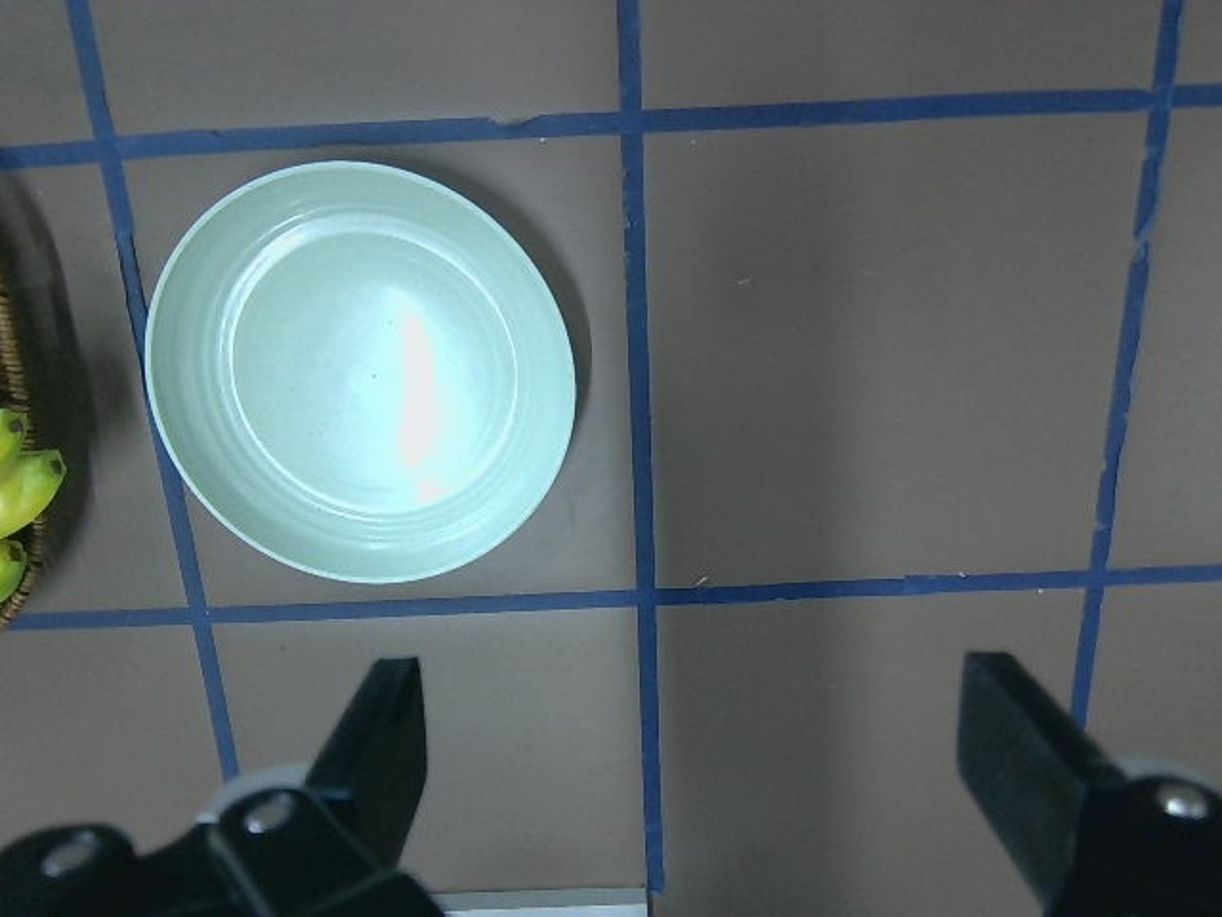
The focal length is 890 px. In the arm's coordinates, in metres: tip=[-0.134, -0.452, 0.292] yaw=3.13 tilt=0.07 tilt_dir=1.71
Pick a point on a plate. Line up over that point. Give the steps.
Plate: pixel (358, 358)
Spot straight below the gripper: (656, 372)
Error right in the image ≈ -0.143 m
Error up in the image ≈ 0.010 m
Image right, in the arm's axes = (cos(yaw), sin(yaw)) = (cos(3.13), sin(3.13)) = (-1.000, 0.012)
Image up, in the arm's axes = (-sin(yaw), cos(yaw)) = (-0.012, -1.000)
Move = error right * image right + error up * image up = -0.143 * (-1.000, 0.012) + 0.010 * (-0.012, -1.000) = (0.143, -0.012) m
Target = tip + move = (-0.134, -0.452) + (0.143, -0.012) = (0.009, -0.464) m
Length of the move = sqrt(0.143^2 + (-0.012)^2) = 0.144 m
Lined up before moving (within 0.02 m)? 0.144 >= 0.02, so no
